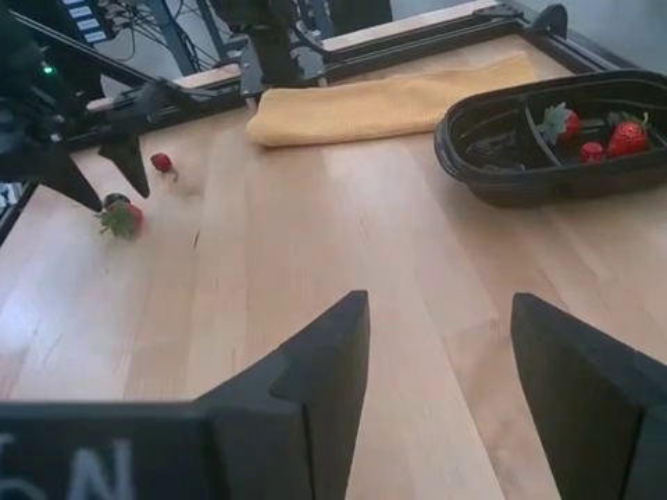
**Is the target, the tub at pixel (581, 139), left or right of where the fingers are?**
Right

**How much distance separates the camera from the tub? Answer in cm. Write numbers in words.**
Forty-five centimetres

